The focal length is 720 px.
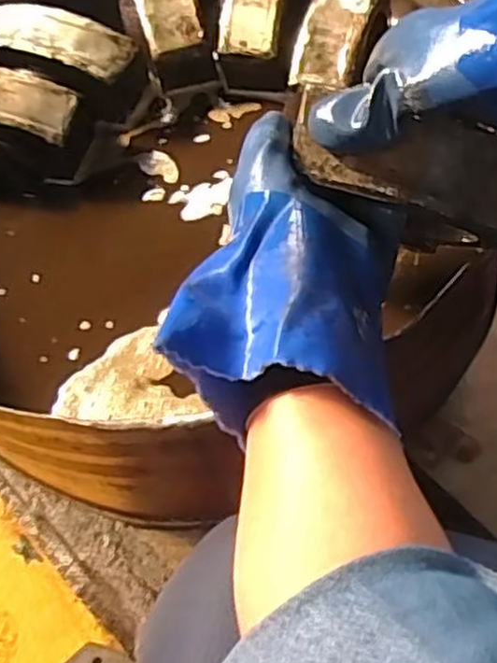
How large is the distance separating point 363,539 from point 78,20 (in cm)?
63.0

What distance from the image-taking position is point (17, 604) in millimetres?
912

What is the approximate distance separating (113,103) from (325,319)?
0.525 metres

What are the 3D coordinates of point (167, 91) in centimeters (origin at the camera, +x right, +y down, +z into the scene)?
(-8.3, -25.7, 77.1)

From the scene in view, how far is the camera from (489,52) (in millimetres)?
333

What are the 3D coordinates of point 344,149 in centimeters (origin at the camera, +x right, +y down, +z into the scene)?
(5.4, -10.2, 39.3)

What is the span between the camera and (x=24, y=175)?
0.720 m

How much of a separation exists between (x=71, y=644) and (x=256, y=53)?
656 millimetres

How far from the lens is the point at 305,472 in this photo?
292 mm

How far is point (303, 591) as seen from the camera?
258 mm

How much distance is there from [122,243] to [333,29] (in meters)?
0.283

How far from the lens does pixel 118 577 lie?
86.8 centimetres

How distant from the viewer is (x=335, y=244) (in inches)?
14.61

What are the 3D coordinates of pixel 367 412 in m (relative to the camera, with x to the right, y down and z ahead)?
(0.053, 0.034, 0.314)

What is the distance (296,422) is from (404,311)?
306mm

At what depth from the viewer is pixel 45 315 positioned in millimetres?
651

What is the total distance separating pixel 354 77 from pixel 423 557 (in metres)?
0.506

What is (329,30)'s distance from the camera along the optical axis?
66.8 centimetres
